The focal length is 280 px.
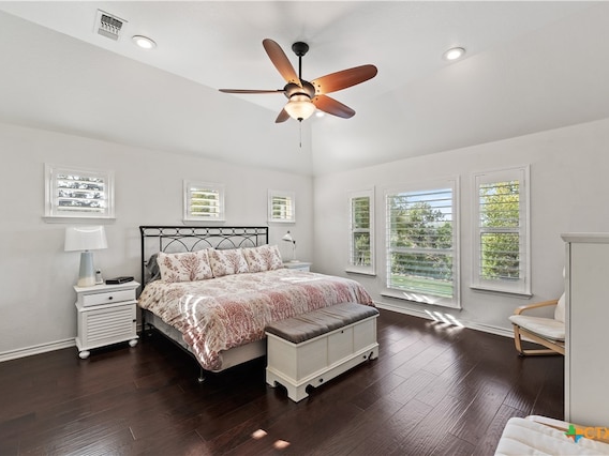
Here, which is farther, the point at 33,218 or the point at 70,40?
the point at 33,218

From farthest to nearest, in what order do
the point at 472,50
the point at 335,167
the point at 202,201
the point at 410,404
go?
1. the point at 335,167
2. the point at 202,201
3. the point at 472,50
4. the point at 410,404

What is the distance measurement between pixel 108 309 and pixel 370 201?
423 cm

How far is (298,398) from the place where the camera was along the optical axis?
2.35m

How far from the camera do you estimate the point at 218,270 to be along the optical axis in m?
4.14

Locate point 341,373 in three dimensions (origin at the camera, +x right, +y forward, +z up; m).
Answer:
(0.36, 2.74, -1.40)

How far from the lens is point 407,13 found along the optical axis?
7.29 ft

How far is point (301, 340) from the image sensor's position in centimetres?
239

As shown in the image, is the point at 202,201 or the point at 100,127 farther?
the point at 202,201

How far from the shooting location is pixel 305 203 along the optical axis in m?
6.28

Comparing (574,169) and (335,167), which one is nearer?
(574,169)

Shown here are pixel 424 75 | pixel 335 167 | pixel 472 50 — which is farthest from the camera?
pixel 335 167

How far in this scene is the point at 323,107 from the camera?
2794mm

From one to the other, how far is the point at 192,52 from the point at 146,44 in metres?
0.39

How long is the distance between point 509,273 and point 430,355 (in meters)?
1.61

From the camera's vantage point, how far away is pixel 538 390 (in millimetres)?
2432

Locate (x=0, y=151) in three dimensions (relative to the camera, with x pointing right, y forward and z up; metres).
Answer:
(-3.31, 3.22, 0.84)

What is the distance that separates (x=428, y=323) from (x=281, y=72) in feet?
12.8

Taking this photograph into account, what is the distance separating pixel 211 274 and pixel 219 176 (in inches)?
70.5

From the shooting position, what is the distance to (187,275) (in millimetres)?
3810

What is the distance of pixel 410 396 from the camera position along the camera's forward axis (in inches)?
93.9

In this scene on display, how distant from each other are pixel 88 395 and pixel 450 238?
15.0 ft

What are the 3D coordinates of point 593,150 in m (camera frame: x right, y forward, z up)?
(3.22, 3.06, 0.86)
